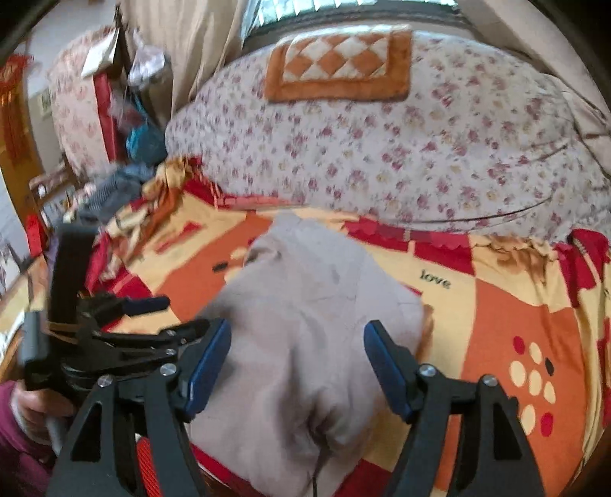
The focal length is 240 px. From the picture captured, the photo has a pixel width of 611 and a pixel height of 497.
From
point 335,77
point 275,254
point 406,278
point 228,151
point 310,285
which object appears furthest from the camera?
point 228,151

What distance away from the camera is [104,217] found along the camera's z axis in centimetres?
48.5

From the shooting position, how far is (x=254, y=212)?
0.604 meters

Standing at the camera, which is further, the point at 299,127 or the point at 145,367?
the point at 299,127

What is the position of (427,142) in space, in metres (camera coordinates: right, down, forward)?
(0.307, -0.275, 0.427)

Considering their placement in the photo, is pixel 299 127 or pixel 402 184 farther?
pixel 299 127

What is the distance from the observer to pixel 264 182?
0.611 metres

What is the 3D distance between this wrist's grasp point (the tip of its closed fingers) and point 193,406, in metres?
0.077

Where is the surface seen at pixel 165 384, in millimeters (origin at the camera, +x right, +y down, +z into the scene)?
(-45, 43, 64)

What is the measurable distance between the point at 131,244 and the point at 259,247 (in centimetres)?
42.5

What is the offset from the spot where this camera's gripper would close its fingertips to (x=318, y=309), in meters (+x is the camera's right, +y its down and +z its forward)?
(0.021, 0.009, 0.087)

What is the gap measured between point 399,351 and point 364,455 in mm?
164

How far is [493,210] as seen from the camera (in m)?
0.355

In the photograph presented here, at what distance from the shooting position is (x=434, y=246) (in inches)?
16.39

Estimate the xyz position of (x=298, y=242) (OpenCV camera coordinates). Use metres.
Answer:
(0.004, -0.023, 0.282)

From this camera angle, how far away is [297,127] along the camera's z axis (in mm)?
548

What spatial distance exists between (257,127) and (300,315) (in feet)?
2.004

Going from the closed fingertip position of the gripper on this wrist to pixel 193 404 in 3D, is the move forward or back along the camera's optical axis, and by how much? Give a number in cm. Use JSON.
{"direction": "back", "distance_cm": 6.6}

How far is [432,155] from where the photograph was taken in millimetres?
422

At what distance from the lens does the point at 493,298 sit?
0.276 metres

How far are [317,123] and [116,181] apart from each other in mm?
598

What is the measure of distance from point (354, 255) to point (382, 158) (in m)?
0.337

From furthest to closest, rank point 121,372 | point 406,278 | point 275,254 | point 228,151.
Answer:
point 228,151 > point 406,278 > point 275,254 > point 121,372

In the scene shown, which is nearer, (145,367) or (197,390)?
(197,390)

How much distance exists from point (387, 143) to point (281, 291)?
1.461 ft

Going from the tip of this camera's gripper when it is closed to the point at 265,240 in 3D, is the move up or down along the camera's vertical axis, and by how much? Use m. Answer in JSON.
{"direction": "up", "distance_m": 0.064}

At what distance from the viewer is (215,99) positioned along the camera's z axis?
640mm
